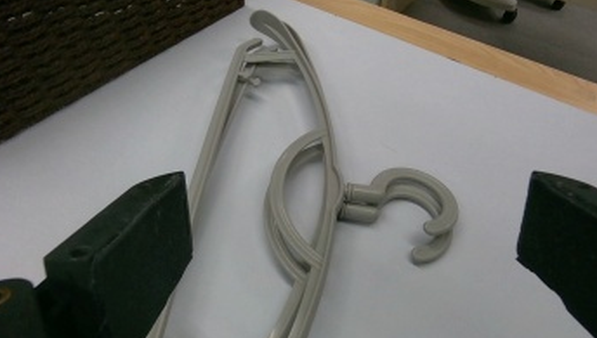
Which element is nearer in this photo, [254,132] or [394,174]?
[394,174]

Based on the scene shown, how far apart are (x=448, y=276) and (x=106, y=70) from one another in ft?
1.108

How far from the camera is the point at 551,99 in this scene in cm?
36.2

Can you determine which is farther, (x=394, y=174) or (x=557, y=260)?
(x=394, y=174)

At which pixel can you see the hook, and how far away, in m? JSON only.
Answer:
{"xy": [445, 203], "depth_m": 0.267}

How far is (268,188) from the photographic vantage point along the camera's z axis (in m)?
0.285

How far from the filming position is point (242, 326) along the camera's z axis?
0.728 ft

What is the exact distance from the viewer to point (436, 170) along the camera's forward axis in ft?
0.987

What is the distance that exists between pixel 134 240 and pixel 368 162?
25.1cm

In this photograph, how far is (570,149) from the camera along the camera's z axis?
1.044ft

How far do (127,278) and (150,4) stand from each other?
0.354 m

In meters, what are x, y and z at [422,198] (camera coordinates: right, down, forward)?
(0.093, 0.022, 0.278)

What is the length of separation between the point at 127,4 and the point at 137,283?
1.114 feet

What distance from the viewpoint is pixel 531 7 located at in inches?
69.64

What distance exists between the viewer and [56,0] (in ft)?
0.962

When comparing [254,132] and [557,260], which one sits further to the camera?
[254,132]

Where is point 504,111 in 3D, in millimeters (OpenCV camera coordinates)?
(198, -55, 349)

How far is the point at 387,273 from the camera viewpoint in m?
0.244
